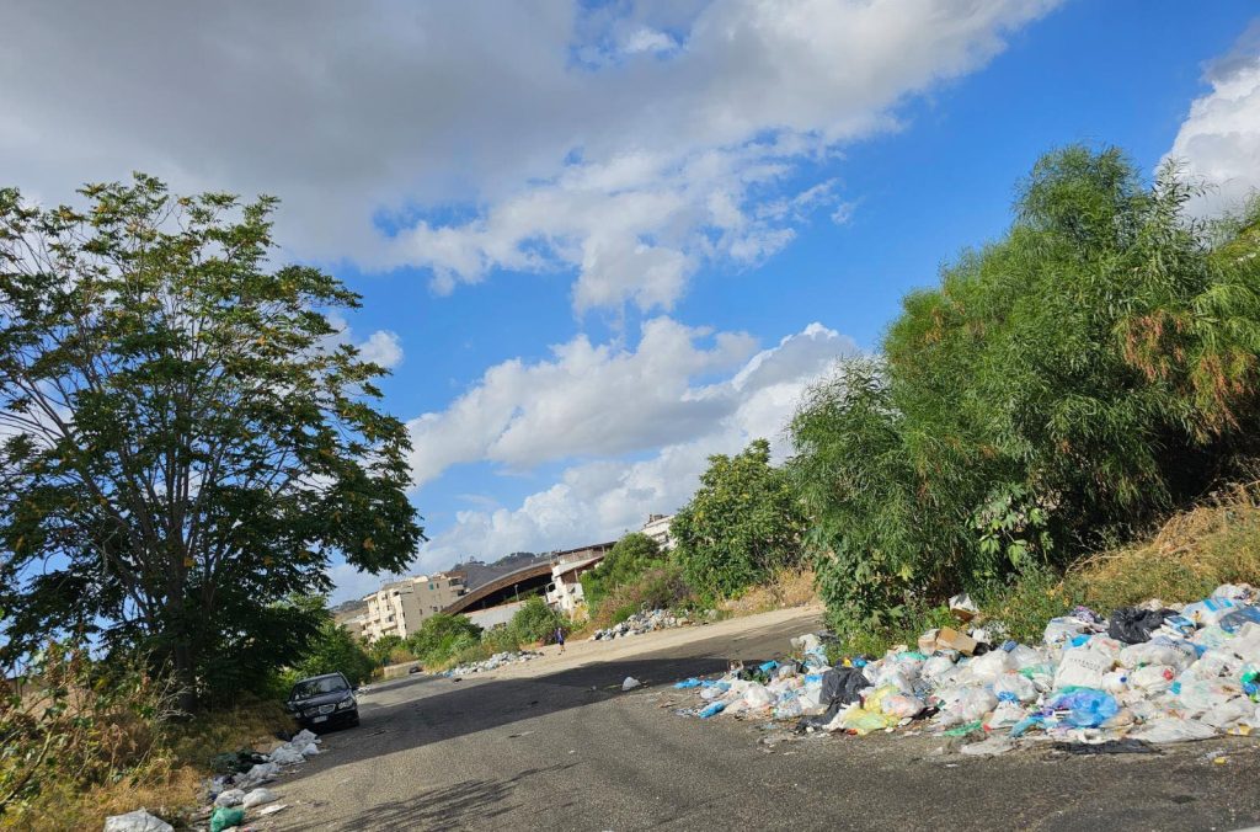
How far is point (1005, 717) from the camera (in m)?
7.328
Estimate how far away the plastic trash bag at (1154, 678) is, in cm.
693.8
